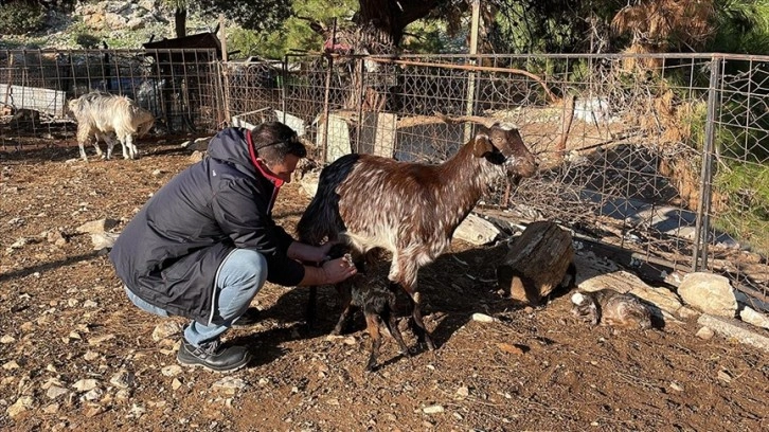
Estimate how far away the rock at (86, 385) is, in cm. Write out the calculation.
Edge pixels: (72, 386), (98, 382)
Physical size ≈ 12.4 cm
Size in pixels = √((98 − 72)² + (386 − 382)²) = 26 px
Focal length ≈ 690 px
Depth = focal length × physical size / size in pixels = 690 × 12.4 / 26 = 329.1 cm
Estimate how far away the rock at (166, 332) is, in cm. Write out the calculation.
Edge pixels: (151, 336), (181, 324)
Physical size ≈ 17.7 cm
Size in pixels = √((181 − 151)² + (336 − 324)²) = 32 px
Depth = focal length × physical size / size in pixels = 690 × 17.7 / 32 = 381.7 cm
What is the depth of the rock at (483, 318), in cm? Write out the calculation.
Edge pixels: (471, 316), (496, 320)
Physical size ≈ 15.2 cm
Size in pixels = √((496 − 471)² + (320 − 316)²) = 25 px
Depth = focal length × physical size / size in pixels = 690 × 15.2 / 25 = 419.5 cm
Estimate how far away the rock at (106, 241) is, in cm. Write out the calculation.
Edge pixels: (90, 240), (118, 236)
Physical size ≈ 22.0 cm
Size in pixels = √((118 − 90)² + (240 − 236)²) = 28 px
Depth = focal length × physical size / size in pixels = 690 × 22.0 / 28 = 542.1 cm
